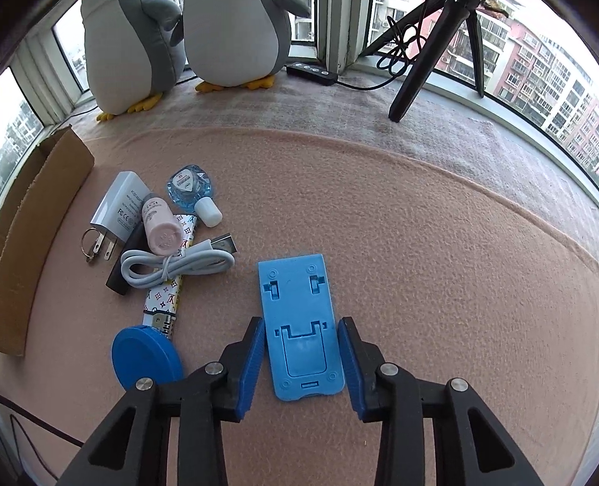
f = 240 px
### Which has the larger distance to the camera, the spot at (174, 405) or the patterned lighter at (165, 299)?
the patterned lighter at (165, 299)

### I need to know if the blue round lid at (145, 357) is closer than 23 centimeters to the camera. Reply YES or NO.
YES

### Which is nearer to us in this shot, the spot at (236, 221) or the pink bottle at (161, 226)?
the pink bottle at (161, 226)

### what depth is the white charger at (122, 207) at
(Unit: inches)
5.2 inches

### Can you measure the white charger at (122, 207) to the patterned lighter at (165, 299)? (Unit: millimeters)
75 millimeters

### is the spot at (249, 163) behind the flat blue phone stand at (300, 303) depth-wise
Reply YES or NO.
YES

